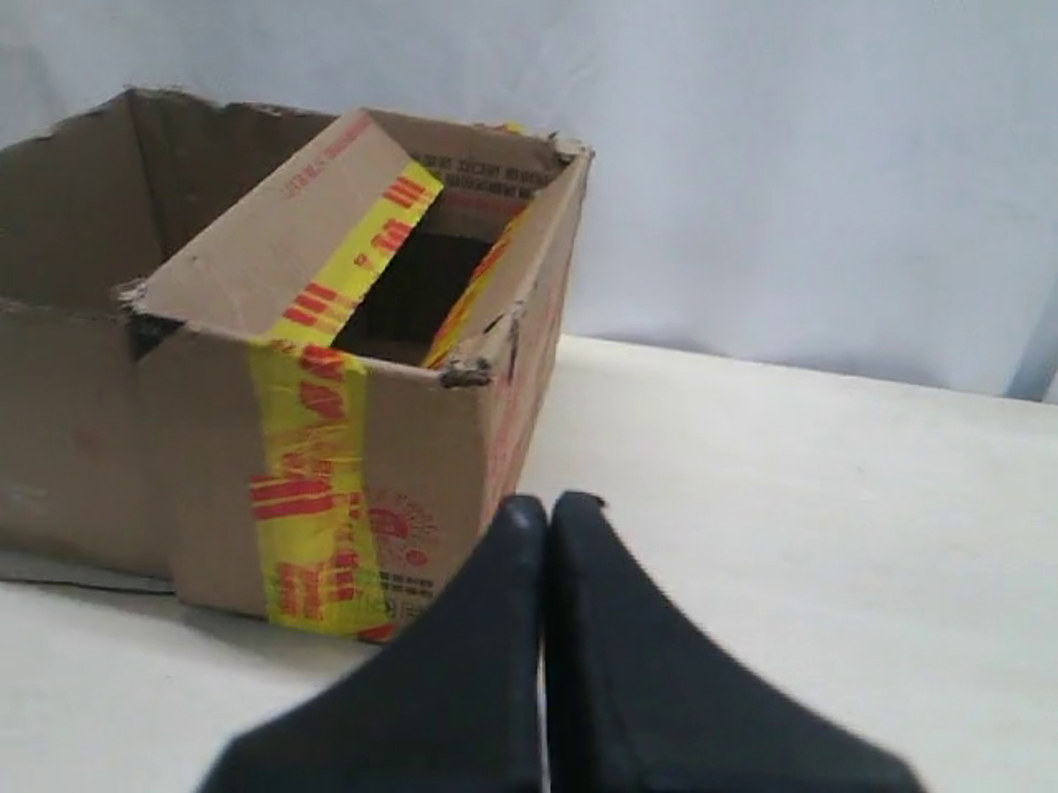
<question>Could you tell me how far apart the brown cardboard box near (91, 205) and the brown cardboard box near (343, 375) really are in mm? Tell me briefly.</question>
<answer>~412 mm</answer>
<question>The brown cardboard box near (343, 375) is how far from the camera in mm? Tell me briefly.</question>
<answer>About 363 mm.</answer>
